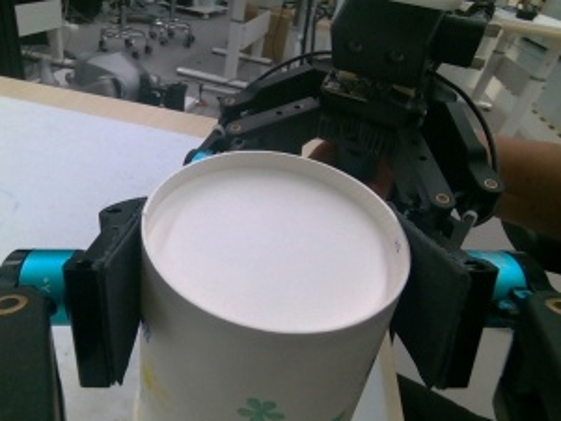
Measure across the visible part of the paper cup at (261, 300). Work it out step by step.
Physical size: about 5.1 cm
Opposite edges: (141, 297), (393, 305)
Size in pixels = sqrt((393 - 141)^2 + (305 - 297)^2) = 252 px
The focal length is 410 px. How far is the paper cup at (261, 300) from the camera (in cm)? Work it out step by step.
Depth = focal length * physical size / size in pixels = 410 * 5.1 / 252 = 8.3 cm
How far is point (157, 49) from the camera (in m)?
3.168
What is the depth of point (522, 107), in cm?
244.7
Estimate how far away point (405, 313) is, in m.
0.092
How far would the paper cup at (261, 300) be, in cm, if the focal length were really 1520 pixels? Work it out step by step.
Depth = focal length * physical size / size in pixels = 1520 * 5.1 / 252 = 30.8 cm
